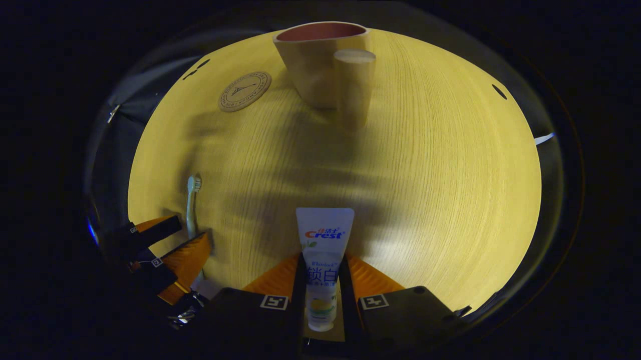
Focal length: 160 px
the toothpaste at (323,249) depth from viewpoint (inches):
4.5
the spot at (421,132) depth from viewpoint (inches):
5.3
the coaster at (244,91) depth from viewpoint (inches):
7.0
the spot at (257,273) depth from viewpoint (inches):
5.6
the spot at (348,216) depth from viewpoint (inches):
4.5
